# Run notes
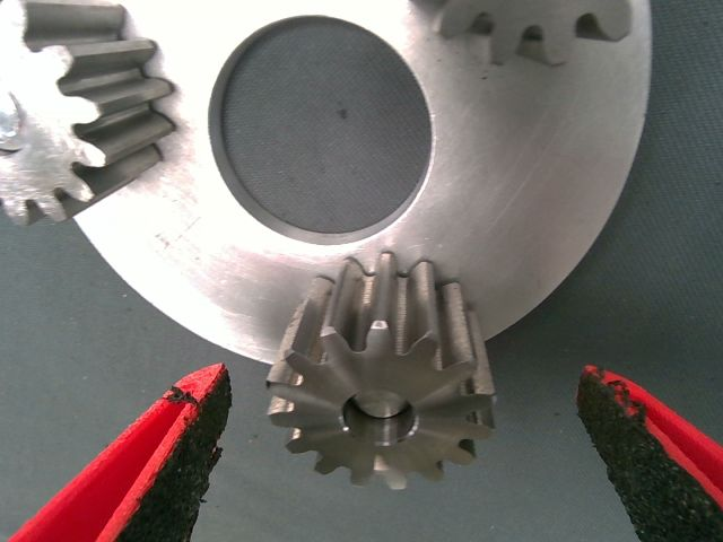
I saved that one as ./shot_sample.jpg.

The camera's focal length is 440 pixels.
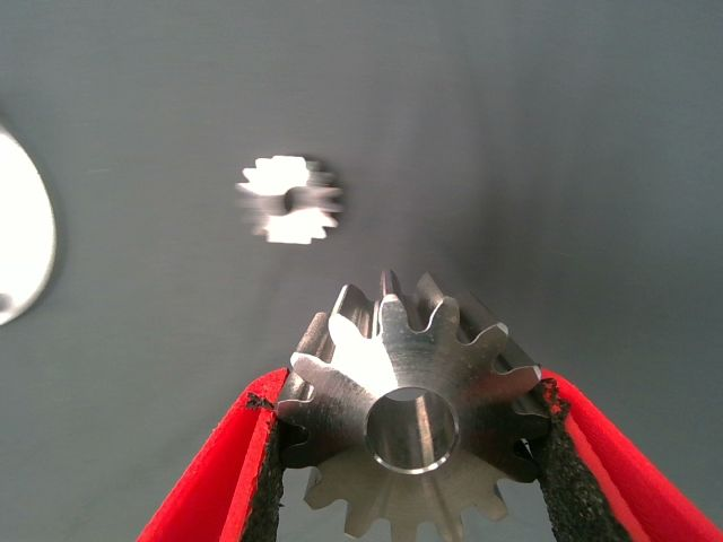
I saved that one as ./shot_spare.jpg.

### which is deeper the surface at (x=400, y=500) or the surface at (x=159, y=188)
the surface at (x=159, y=188)

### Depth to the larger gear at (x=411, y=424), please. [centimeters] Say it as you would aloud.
nine centimetres

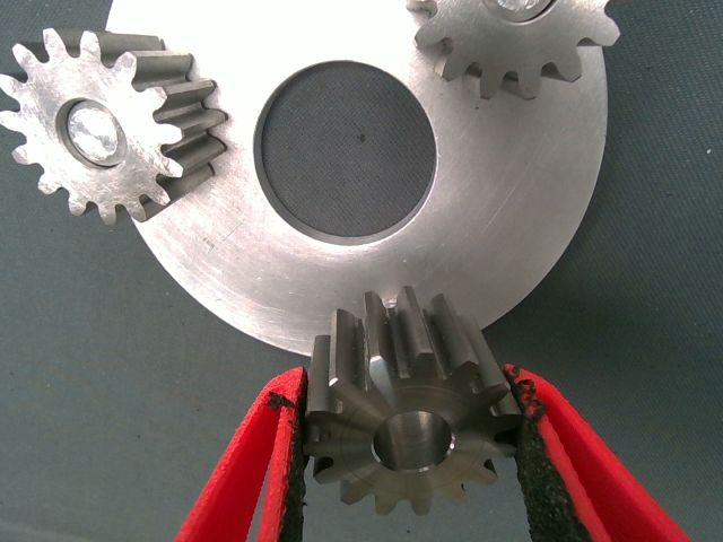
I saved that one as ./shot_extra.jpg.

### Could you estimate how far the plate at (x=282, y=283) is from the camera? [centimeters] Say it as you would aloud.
fourteen centimetres

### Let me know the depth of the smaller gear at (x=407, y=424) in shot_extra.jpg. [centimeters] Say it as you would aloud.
eight centimetres

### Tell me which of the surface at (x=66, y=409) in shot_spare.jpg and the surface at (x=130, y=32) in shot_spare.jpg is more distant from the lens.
the surface at (x=66, y=409) in shot_spare.jpg

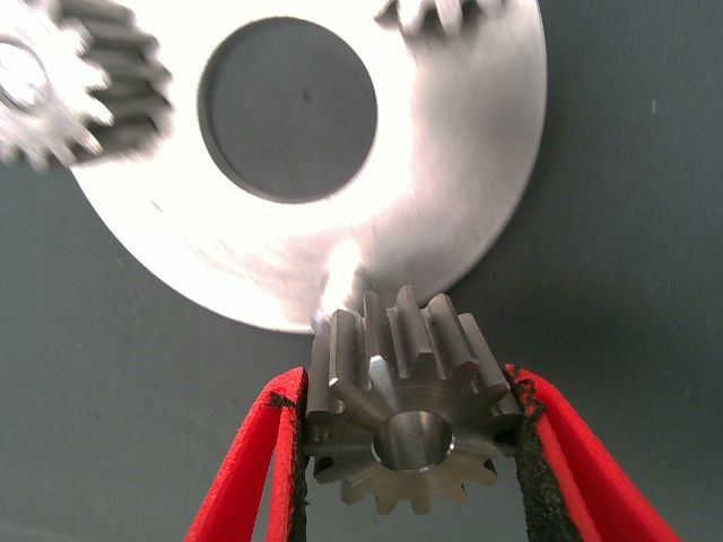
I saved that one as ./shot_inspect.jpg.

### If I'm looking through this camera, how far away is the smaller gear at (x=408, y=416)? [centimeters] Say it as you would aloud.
eight centimetres

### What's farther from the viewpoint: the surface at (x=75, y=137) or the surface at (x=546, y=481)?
the surface at (x=75, y=137)

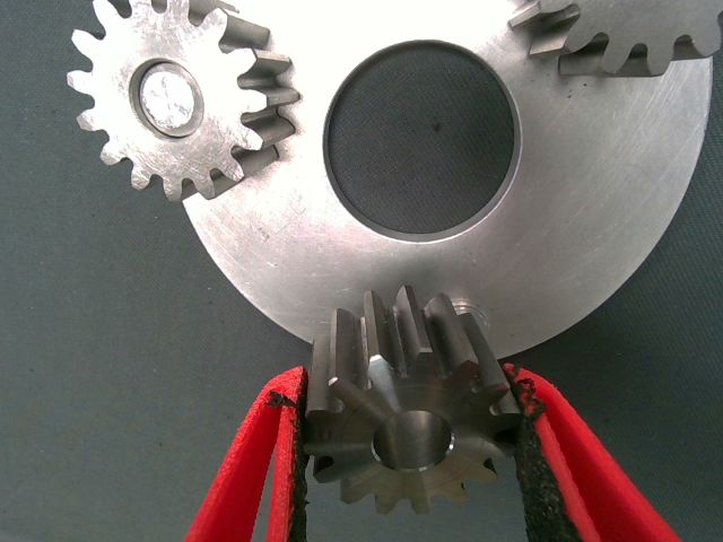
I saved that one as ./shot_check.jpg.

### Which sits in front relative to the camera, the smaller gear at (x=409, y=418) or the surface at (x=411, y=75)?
the smaller gear at (x=409, y=418)

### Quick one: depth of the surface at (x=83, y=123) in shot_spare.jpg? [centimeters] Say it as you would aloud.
twenty-two centimetres

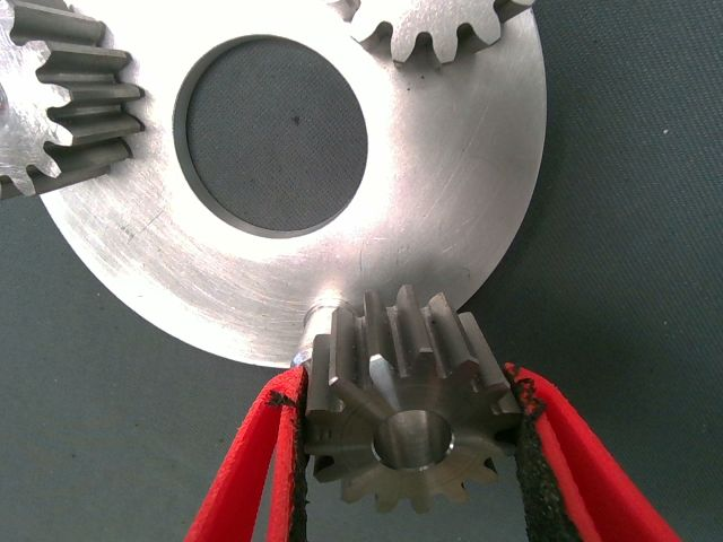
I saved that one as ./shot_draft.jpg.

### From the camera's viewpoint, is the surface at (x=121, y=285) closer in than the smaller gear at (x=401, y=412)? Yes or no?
no

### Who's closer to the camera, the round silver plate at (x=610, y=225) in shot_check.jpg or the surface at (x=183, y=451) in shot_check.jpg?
the round silver plate at (x=610, y=225) in shot_check.jpg

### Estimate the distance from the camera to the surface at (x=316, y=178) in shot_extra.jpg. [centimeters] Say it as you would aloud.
thirteen centimetres

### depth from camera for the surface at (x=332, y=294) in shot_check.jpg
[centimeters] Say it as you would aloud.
fourteen centimetres

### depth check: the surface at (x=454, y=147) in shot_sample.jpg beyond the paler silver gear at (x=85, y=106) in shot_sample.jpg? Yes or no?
yes

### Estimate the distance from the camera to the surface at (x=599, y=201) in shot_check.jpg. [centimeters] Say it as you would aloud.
twelve centimetres

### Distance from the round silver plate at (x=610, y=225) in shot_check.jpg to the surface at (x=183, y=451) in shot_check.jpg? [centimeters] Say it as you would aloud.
eighteen centimetres

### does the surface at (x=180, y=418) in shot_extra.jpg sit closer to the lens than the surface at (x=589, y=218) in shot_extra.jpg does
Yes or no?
no

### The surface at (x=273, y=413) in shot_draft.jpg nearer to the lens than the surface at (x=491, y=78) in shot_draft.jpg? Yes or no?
yes

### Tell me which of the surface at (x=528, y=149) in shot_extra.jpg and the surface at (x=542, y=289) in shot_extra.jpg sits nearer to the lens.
the surface at (x=528, y=149) in shot_extra.jpg

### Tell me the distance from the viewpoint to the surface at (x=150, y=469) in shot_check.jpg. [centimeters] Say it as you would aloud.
eighteen centimetres

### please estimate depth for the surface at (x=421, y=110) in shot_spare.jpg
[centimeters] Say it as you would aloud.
twenty-two centimetres

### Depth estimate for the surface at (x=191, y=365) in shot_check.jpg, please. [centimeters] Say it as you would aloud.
sixteen centimetres

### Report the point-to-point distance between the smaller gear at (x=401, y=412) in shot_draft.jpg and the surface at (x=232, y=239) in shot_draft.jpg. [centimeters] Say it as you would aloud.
seven centimetres

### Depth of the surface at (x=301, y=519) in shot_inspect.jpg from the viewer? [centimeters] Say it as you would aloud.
seven centimetres

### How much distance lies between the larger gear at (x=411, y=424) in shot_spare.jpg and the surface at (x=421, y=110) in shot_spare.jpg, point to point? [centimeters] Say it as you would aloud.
seventeen centimetres

